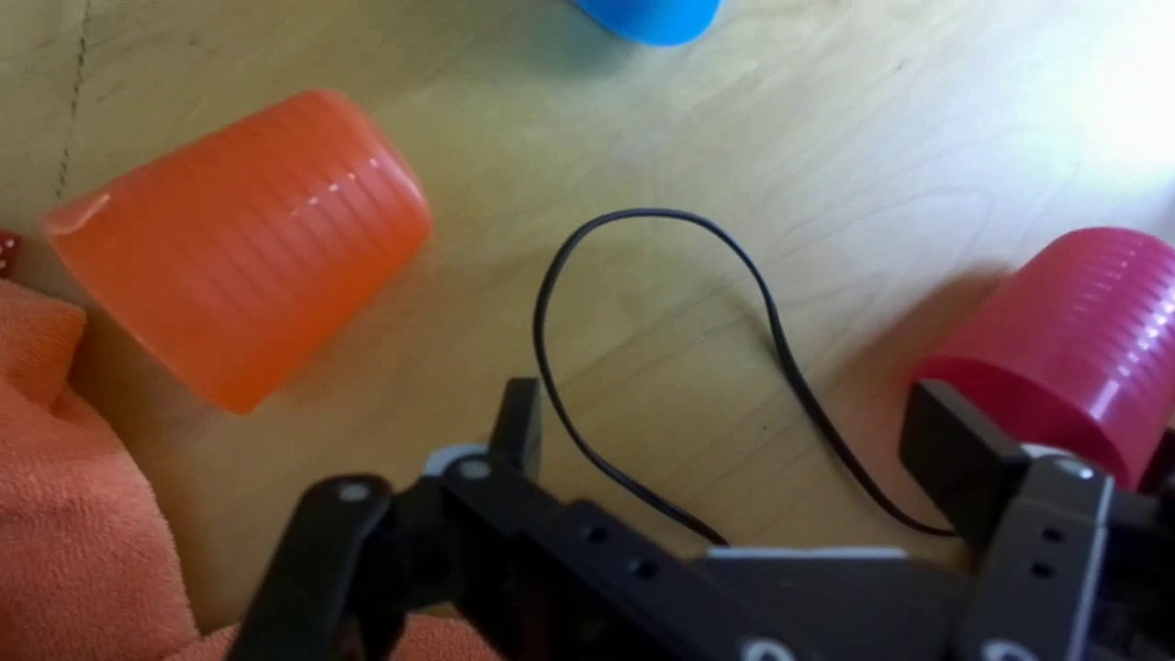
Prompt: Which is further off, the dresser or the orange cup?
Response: The dresser

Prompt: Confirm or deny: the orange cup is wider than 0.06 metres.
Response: Yes

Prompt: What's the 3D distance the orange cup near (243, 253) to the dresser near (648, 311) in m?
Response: Roughly 0.142 metres

